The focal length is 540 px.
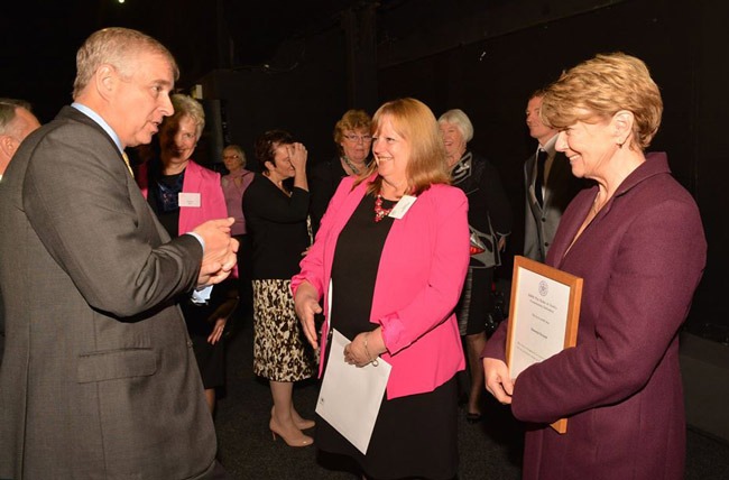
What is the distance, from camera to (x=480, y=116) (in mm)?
4922

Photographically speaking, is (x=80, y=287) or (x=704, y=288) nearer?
(x=80, y=287)

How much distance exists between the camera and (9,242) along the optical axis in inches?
50.0

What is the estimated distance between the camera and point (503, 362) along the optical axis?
4.88 feet

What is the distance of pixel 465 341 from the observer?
12.1 feet

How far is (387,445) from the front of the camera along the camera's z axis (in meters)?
1.98

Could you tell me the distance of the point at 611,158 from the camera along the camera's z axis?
1304 millimetres

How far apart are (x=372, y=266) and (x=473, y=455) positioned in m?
1.59

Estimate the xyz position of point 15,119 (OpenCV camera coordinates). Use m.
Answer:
(-1.38, -0.48, 2.15)

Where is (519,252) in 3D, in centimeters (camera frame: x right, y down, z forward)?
(136, 11, 475)

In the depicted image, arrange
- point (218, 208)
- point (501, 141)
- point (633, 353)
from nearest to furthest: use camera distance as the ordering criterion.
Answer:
point (633, 353) < point (218, 208) < point (501, 141)

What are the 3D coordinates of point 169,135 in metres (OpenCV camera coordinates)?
(-0.91, -0.49, 2.54)

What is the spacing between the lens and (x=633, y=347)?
3.66 ft

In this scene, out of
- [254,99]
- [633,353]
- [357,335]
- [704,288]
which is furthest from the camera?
[254,99]

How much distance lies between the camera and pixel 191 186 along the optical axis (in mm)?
2529

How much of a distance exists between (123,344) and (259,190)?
1.81 metres

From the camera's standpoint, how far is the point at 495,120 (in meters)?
4.77

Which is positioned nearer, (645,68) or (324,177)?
(645,68)

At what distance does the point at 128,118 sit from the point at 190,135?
1.24 meters

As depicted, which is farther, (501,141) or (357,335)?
(501,141)

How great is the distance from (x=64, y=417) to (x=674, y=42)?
11.7 feet

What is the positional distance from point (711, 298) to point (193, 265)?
3.12 m

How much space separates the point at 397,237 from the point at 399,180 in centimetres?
26
